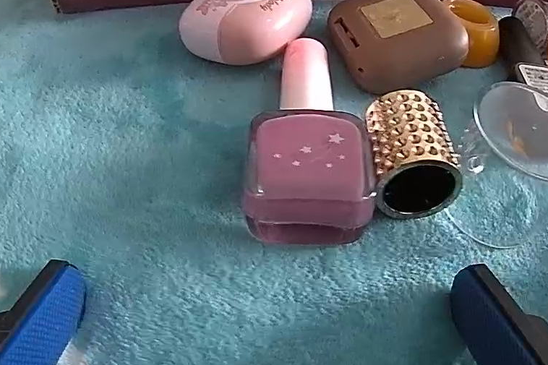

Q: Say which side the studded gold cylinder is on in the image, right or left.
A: Right.
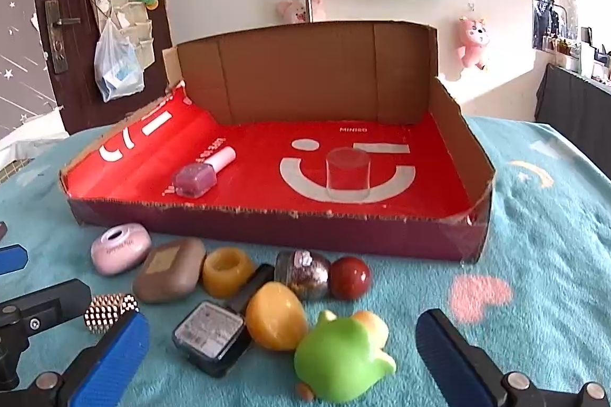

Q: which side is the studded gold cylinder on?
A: Left.
